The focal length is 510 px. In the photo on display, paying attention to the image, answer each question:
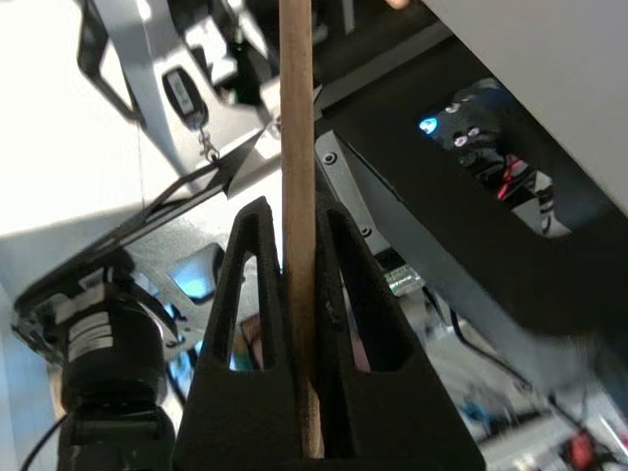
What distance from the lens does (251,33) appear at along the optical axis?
711 millimetres

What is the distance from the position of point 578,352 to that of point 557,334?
11mm

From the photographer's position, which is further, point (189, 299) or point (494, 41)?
point (189, 299)

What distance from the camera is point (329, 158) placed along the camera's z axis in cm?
41.3

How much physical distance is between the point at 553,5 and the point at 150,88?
23.40 inches

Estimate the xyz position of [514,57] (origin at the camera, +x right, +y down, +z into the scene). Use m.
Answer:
(0.071, -0.064, 0.195)

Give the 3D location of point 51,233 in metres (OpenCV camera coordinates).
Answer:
(-0.651, -0.004, 1.171)

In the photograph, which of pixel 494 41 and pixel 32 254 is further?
pixel 32 254

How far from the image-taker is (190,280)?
1.474 ft

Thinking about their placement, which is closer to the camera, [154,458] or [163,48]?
[154,458]

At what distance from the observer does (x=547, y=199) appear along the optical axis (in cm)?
45.9

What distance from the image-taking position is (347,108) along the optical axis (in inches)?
15.60

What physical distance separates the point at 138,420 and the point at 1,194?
0.88m

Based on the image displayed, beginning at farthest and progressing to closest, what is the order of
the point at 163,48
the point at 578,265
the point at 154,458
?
the point at 163,48
the point at 154,458
the point at 578,265

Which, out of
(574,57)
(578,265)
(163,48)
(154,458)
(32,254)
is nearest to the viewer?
(574,57)

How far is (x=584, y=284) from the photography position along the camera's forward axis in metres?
0.25

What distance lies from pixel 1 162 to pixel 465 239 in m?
0.99

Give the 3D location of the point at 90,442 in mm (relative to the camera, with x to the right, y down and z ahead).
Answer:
(-162, 150, 345)

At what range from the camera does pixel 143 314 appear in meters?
0.43

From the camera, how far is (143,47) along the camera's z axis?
608mm

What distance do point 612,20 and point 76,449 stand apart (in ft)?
1.26

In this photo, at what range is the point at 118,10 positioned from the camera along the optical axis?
0.56 meters

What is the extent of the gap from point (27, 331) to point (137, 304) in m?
0.11
